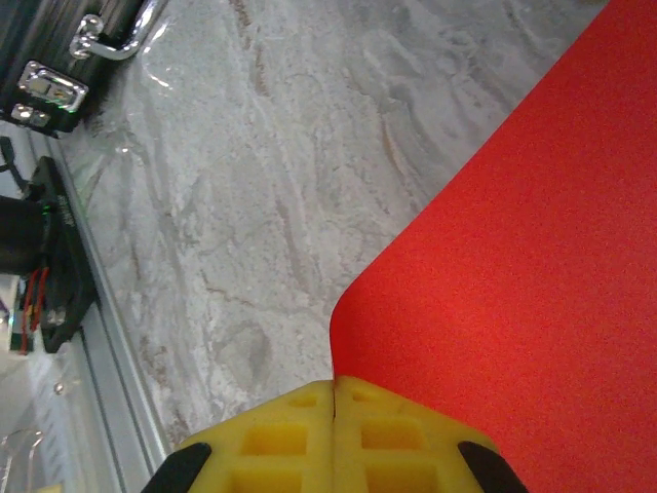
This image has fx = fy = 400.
The surface at (630, 198) from the surface at (37, 320), distance? 38.4cm
Looking at this photo, what's the depth of the surface at (489, 47)? 13.3cm
Work out how much farther the surface at (115, 427) lies from the camera than the surface at (423, 319) does. 12.4cm
Depth to the surface at (37, 320), please. 31.7cm
Depth reading at the surface at (630, 198)? 9.1cm
Tell me the distance from the camera to the surface at (554, 444). 9.0cm
